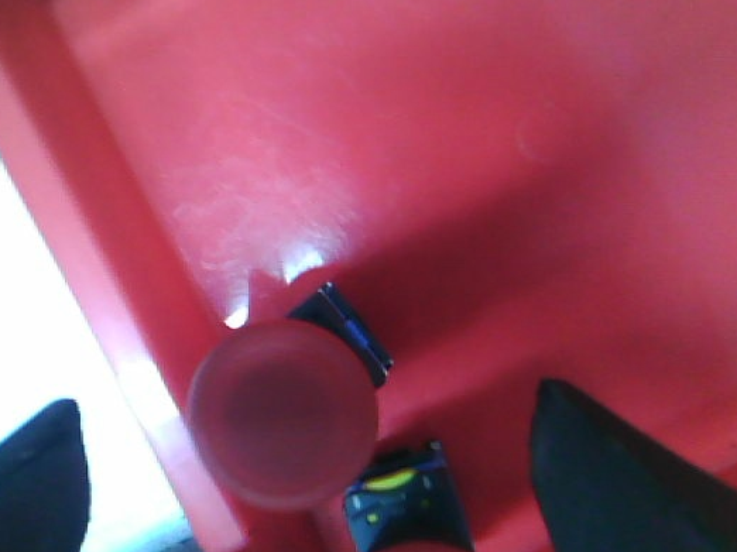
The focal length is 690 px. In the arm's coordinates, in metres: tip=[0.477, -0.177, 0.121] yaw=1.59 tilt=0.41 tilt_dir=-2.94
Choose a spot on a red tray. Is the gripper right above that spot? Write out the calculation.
Red tray: pixel (493, 130)
Where the gripper would land: (326, 425)
Error right in the image ≈ 0.045 m
Error up in the image ≈ 0.069 m
Image right, in the arm's axes = (cos(yaw), sin(yaw)) = (cos(1.59), sin(1.59)) = (-0.019, 1.000)
Image up, in the arm's axes = (-sin(yaw), cos(yaw)) = (-1.000, -0.019)
Move = error right × image right + error up × image up = 0.045 × (-0.019, 1.000) + 0.069 × (-1.000, -0.019) = (-0.070, 0.044) m
Goal = tip + move = (0.477, -0.177) + (-0.070, 0.044) = (0.407, -0.133) m
Length of the move = √((-0.070)² + 0.044²) = 0.083 m
Lined up (within 0.02 m)? 0.083 ≥ 0.02, so no
